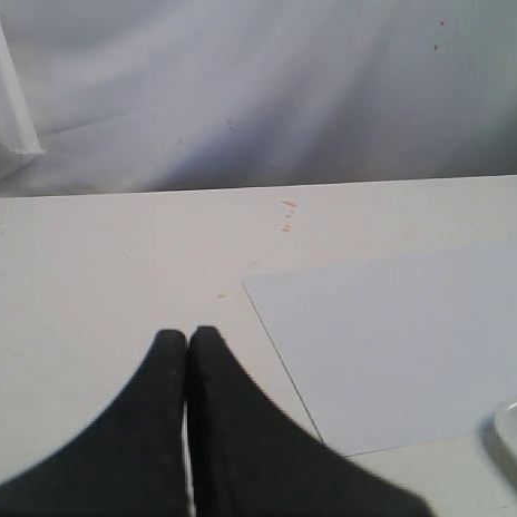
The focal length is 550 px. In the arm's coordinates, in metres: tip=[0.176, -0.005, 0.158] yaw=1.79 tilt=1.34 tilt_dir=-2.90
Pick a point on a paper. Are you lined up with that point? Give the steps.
Paper: pixel (408, 335)
Spot straight below the gripper: below the picture
Offset right in the picture ≈ 0.163 m
Offset up in the picture ≈ 0.241 m
Picture right, in the arm's axes = (cos(yaw), sin(yaw)) = (cos(1.79), sin(1.79)) = (-0.217, 0.976)
Picture up, in the arm's axes = (-sin(yaw), cos(yaw)) = (-0.976, -0.217)
Move = offset right × picture right + offset up × picture up = 0.163 × (-0.217, 0.976) + 0.241 × (-0.976, -0.217) = (-0.271, 0.107) m
Target = tip + move = (0.176, -0.005) + (-0.271, 0.107) = (-0.095, 0.102) m
Length of the move = √((-0.271)² + 0.107²) = 0.291 m
Lined up (within 0.02 m)? 0.291 ≥ 0.02, so no
